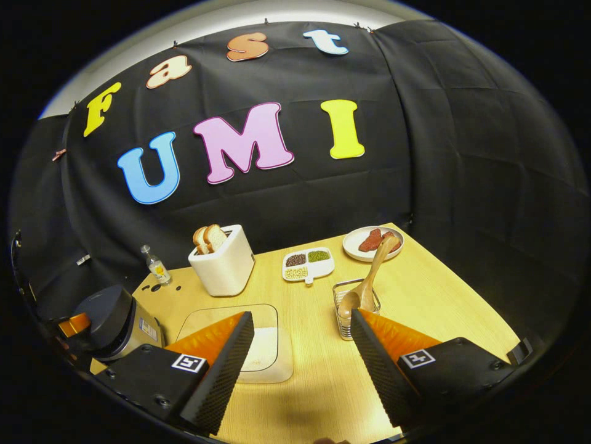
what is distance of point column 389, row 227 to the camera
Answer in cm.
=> around 69.8 cm
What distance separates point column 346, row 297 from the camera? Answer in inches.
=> around 12.7 in
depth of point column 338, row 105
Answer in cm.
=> around 71.4 cm
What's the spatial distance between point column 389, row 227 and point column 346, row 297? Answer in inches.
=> around 18.9 in
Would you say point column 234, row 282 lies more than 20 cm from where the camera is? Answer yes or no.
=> yes
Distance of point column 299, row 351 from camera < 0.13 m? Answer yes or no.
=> no
